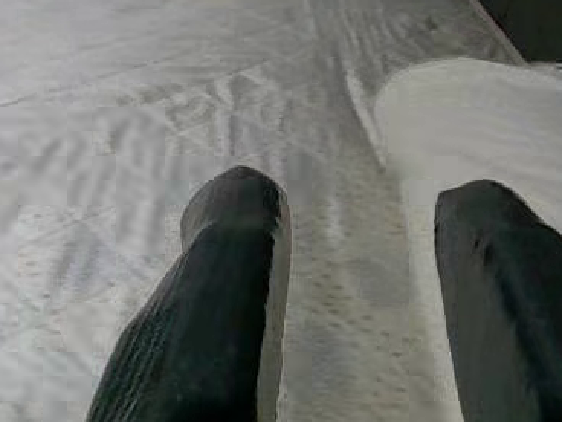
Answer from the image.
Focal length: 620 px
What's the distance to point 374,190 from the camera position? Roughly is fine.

Close to 29 in.

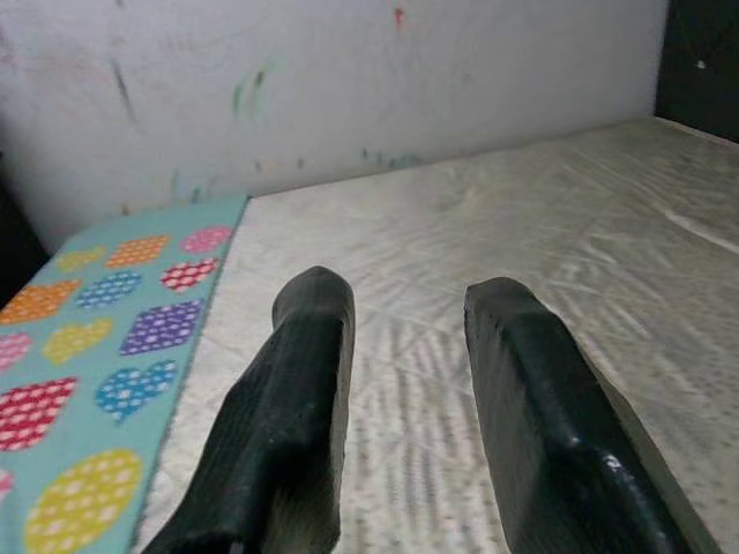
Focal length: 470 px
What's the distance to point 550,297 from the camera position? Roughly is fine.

Close to 28 in.

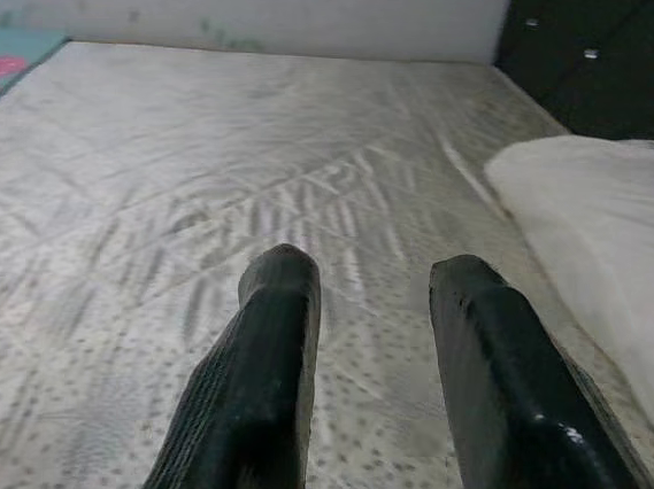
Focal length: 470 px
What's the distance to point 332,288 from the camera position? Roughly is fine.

Close to 23 in.

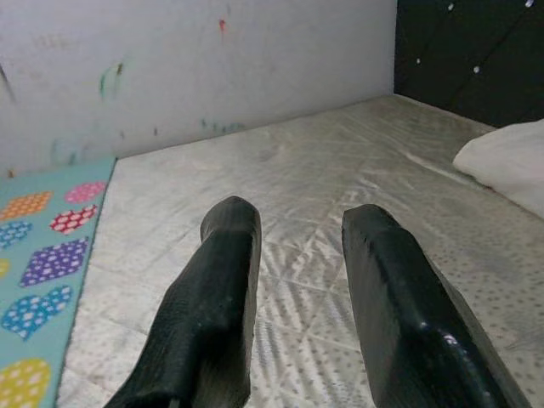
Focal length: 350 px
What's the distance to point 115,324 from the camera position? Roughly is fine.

Close to 24 in.

